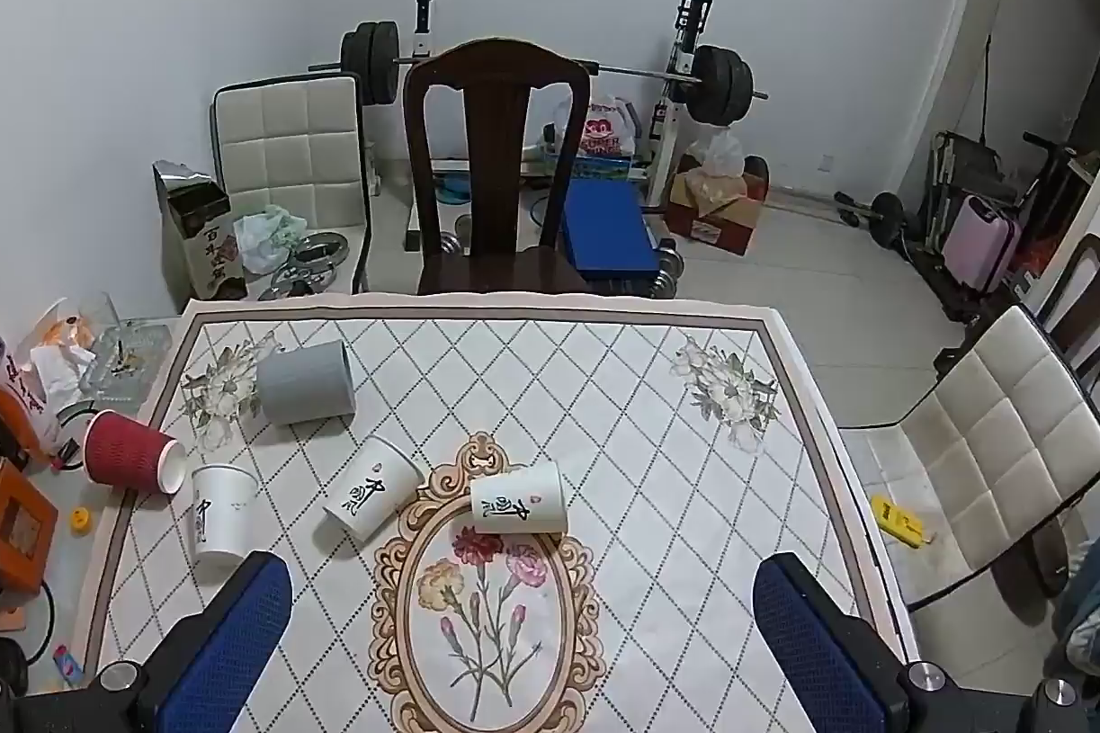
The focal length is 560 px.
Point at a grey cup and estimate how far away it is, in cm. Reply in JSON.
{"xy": [303, 385], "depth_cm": 57.0}
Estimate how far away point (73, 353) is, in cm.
60.6
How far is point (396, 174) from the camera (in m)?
2.392
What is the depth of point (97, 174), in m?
0.742
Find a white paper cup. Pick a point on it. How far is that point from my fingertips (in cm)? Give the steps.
Where the fingertips would meet: at (526, 551), depth ≈ 12.9 cm
White paper cup: at (373, 487), depth ≈ 51.2 cm
Ahead = object depth - fingertip depth = 51.2 - 12.9 = 38.3 cm
Right of the fingertips ≈ -14.2 cm
Down from the fingertips ≈ 4.8 cm
Distance = √(ahead² + right² + down²) = √(38.3² + (-14.2)² + 4.8²) = 41.1 cm
